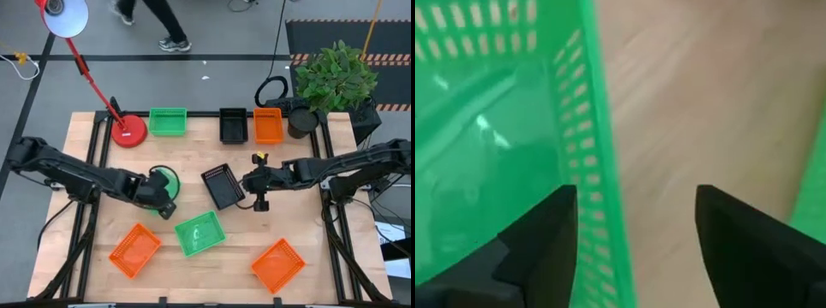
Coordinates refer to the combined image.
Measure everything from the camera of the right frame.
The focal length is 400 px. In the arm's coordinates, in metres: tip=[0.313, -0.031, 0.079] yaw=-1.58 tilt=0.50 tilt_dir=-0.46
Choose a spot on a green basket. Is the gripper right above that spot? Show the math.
Green basket: pixel (424, 130)
Going straight down, the gripper lands at: (600, 194)
Offset right in the image ≈ -0.073 m
Offset up in the image ≈ 0.028 m
Image right, in the arm's axes = (cos(yaw), sin(yaw)) = (cos(-1.58), sin(-1.58)) = (-0.009, -1.000)
Image up, in the arm's axes = (-sin(yaw), cos(yaw)) = (1.000, -0.009)
Move = offset right × image right + offset up × image up = -0.073 × (-0.009, -1.000) + 0.028 × (1.000, -0.009) = (0.029, 0.073) m
Target = tip + move = (0.313, -0.031) + (0.029, 0.073) = (0.342, 0.042) m
Distance to move = √(0.029² + 0.073²) = 0.079 m
Lined up (within 0.02 m)? 0.079 ≥ 0.02, so no
